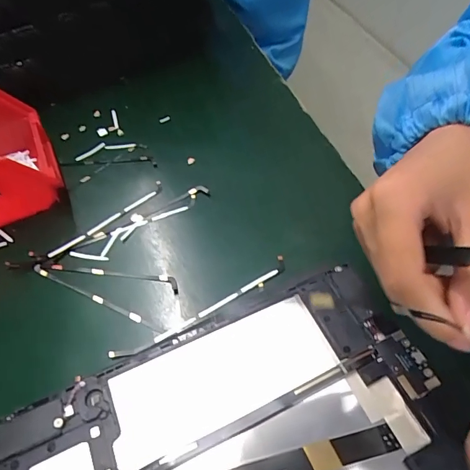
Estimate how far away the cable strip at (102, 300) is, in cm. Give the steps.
Opposite edges: (33, 267), (162, 331)
Actual size ≈ 10.9 cm
Size in pixels = sqrt((162 - 33)^2 + (331 - 267)^2) = 144 px
Focal length ≈ 400 px
Depth = focal length * actual size / size in pixels = 400 * 10.9 / 144 = 30.3 cm
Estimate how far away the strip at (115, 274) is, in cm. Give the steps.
Opposite edges: (52, 264), (178, 288)
Actual size ≈ 10.1 cm
Size in pixels = sqrt((178 - 52)^2 + (288 - 264)^2) = 128 px
Depth = focal length * actual size / size in pixels = 400 * 10.1 / 128 = 31.6 cm
